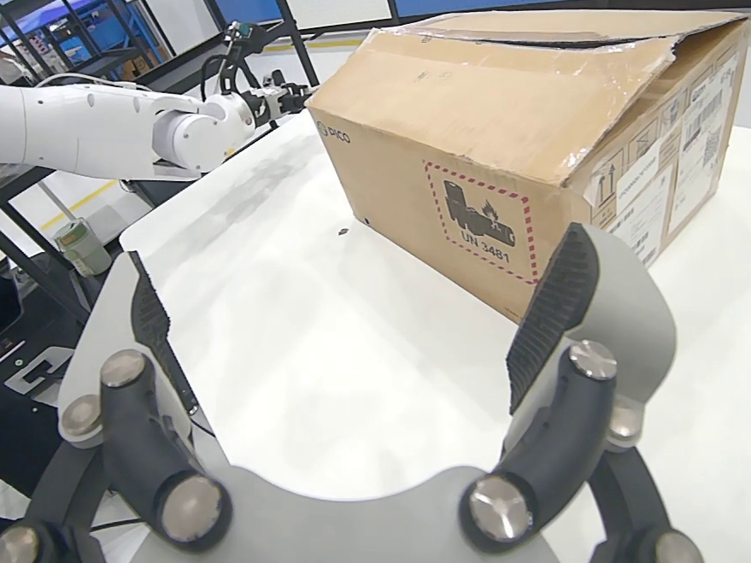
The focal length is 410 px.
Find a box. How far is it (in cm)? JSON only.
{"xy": [470, 135], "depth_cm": 27.4}
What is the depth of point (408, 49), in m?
0.381
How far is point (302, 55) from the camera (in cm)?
107.3
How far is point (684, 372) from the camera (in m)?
0.274
